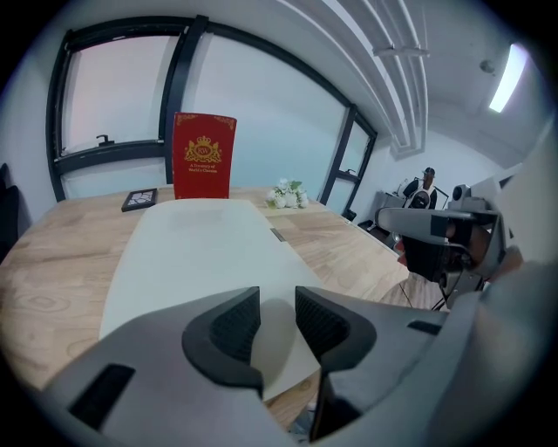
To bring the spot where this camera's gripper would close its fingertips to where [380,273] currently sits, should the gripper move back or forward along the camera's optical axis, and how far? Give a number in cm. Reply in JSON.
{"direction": "forward", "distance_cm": 18.1}

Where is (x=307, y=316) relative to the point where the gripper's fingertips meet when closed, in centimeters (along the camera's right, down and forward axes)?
(1.3, 1.2, -2.9)

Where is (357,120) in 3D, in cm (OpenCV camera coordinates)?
(103.2, -134.6, 129.4)

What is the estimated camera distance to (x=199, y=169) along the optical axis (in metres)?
0.332

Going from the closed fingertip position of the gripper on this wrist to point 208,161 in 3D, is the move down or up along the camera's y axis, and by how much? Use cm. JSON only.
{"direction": "up", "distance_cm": 23.2}

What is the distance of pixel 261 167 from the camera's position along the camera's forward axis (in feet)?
3.495

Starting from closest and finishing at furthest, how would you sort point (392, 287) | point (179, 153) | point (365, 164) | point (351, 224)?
point (392, 287)
point (179, 153)
point (351, 224)
point (365, 164)

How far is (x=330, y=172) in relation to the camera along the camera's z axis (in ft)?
5.080

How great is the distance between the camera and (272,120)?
89.2cm

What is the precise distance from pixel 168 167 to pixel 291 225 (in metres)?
0.817

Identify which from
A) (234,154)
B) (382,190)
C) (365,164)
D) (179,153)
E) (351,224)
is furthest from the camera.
(382,190)

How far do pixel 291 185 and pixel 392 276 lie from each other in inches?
18.25

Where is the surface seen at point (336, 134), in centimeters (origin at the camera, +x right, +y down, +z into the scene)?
(68.2, -105.0, 131.1)

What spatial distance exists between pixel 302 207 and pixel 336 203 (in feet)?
5.674

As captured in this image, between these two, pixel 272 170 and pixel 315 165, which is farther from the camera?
pixel 315 165

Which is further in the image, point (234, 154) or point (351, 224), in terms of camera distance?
point (234, 154)

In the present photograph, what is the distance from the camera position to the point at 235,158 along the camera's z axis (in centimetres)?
91.0

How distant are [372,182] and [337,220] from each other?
2.080 meters

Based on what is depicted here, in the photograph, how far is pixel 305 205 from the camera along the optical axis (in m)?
0.549

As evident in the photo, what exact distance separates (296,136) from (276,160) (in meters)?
0.293

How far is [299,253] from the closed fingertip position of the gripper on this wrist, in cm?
19.7

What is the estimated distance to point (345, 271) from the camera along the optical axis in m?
0.277

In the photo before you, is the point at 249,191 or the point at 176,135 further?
the point at 249,191

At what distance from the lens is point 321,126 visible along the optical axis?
1.150m

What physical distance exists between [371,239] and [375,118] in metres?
1.866

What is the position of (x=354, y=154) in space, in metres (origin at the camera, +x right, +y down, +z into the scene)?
(1.132, -1.037, 1.669)

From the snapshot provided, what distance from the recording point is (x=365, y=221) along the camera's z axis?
2533 millimetres
